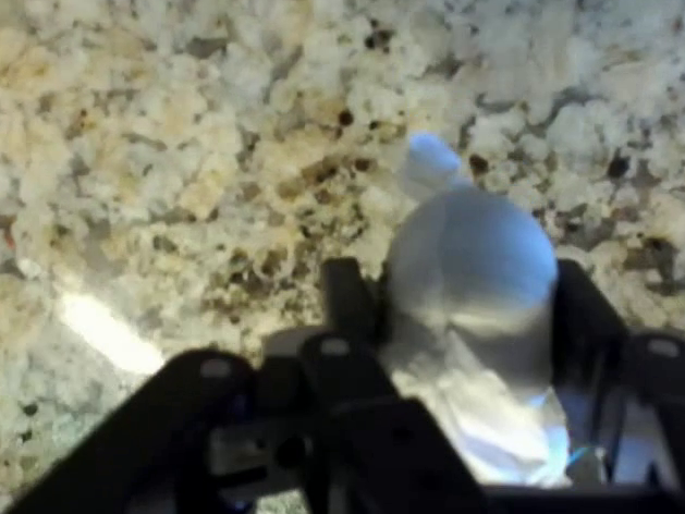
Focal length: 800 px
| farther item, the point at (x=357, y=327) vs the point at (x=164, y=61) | The point at (x=164, y=61). |
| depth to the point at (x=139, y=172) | 233 millimetres. |
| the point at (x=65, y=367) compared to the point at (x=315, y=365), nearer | The point at (x=315, y=365). |
